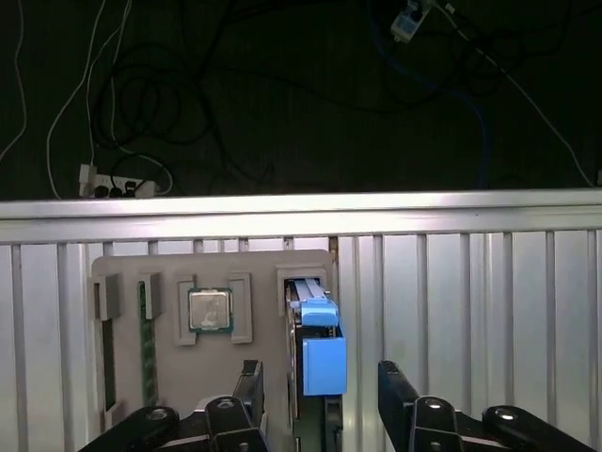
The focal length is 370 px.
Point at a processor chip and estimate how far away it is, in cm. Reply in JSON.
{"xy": [208, 308], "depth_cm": 31.2}
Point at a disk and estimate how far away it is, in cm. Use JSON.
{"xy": [316, 343], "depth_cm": 17.4}
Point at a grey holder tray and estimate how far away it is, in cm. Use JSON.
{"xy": [169, 267], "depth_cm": 32.2}
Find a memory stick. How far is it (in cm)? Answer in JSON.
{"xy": [147, 348], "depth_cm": 30.7}
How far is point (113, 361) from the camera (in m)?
0.322
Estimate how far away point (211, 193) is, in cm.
116.5
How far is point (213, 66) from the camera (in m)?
1.160
